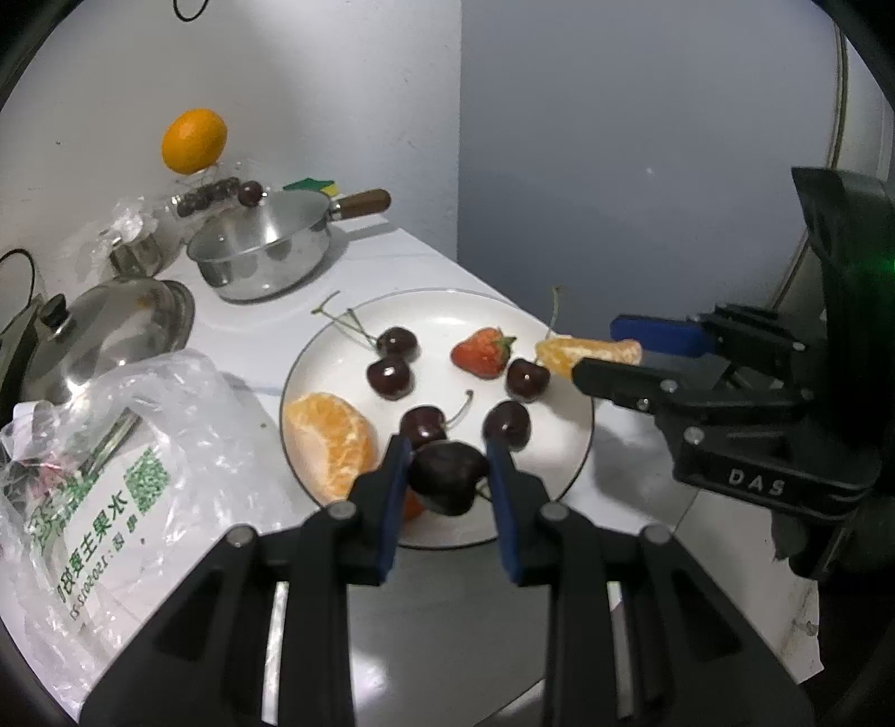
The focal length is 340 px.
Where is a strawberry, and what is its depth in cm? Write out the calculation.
Location: (483, 354)
Endpoints: (471, 373), (493, 328)
Size in the image = sqrt((493 - 471)^2 + (373 - 328)^2) = 50 px
Actual size: about 3.2 cm
Distance from the camera = focal length * actual size / size in the image = 340 * 3.2 / 50 = 21.8 cm
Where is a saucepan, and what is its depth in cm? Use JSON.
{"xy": [250, 253], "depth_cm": 25.9}
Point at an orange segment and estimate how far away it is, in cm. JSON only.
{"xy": [560, 352], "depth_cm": 15.7}
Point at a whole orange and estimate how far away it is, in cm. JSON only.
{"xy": [194, 142], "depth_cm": 26.7}
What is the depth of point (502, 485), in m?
0.092
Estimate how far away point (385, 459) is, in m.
0.103
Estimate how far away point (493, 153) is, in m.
0.421
